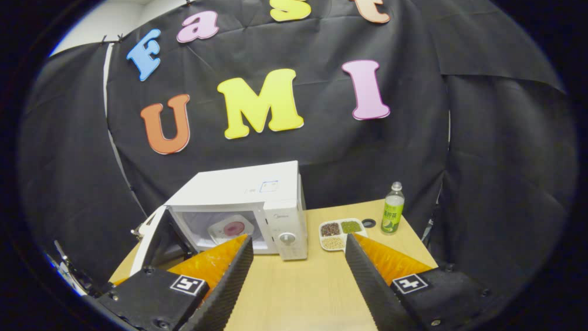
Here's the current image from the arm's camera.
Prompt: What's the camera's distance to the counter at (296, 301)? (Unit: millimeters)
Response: 366 mm

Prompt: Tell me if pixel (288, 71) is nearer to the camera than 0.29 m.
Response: nope

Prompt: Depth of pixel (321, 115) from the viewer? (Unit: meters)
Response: 0.764 m

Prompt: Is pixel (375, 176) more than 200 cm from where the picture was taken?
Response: nope

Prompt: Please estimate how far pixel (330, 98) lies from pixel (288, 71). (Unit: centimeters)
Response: 22.3 cm

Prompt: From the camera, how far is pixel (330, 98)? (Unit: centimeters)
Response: 73.4 cm

